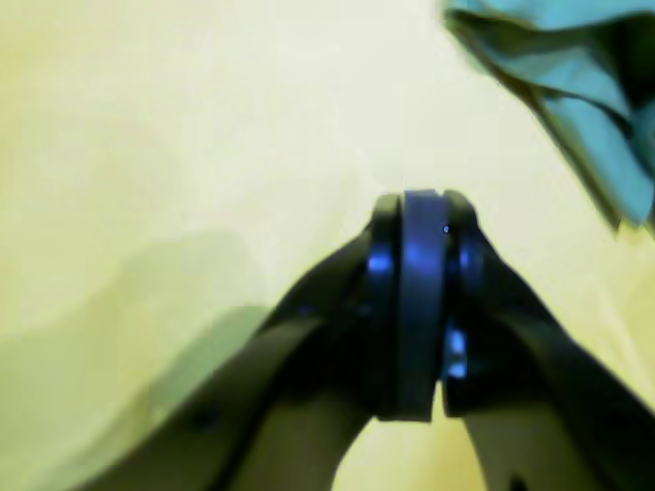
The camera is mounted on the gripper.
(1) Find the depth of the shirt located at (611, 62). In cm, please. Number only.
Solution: 29.8
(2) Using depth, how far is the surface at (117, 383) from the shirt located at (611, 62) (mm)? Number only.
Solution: 302
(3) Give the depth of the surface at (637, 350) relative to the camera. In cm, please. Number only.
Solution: 28.1
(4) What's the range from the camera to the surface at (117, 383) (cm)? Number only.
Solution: 15.5
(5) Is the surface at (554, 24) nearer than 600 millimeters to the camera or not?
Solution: Yes
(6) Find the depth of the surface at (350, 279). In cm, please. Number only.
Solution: 9.5
